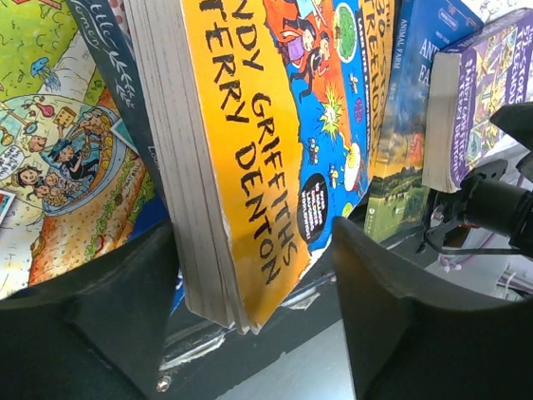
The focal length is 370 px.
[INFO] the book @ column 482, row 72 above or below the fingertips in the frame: above
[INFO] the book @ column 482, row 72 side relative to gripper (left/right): right
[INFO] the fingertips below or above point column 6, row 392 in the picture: above
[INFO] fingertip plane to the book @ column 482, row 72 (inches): 8.1
